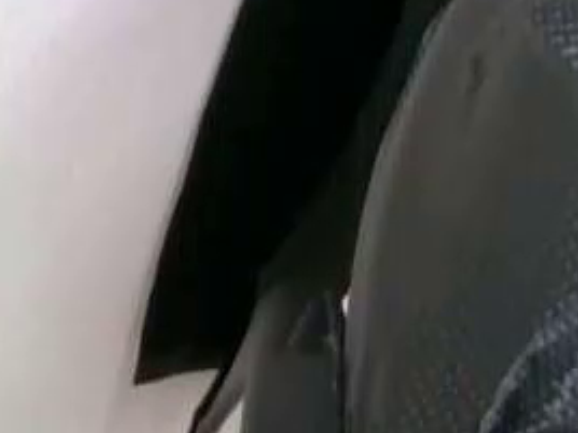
What's the range from the camera to the garbage bag at (518, 358)? In millimeters, please. Return JSON.
=> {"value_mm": 89}
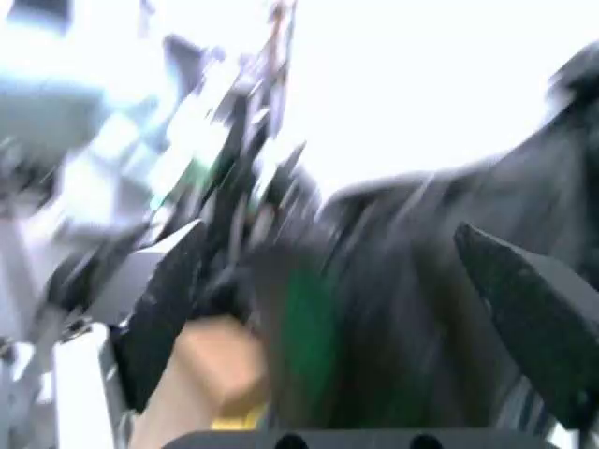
What's the range from the camera to the point at (551, 138)? In millimeters, please. Return JSON.
=> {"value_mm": 348}
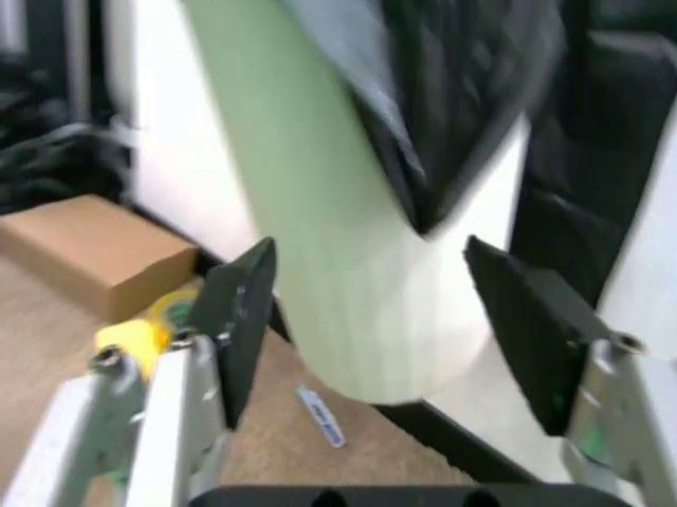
What's the range from the camera to the point at (98, 88)? In millimeters, please. Return JSON.
=> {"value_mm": 830}
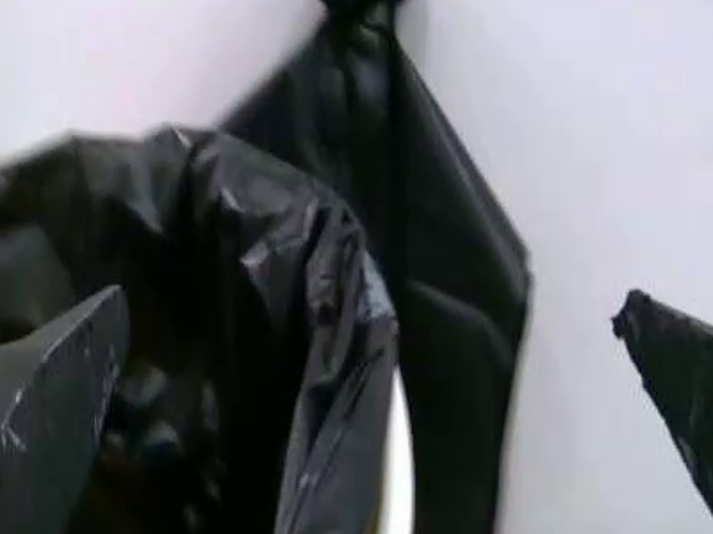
What's the range from the camera to the point at (555, 64)? In millimeters, please. Return JSON.
=> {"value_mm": 412}
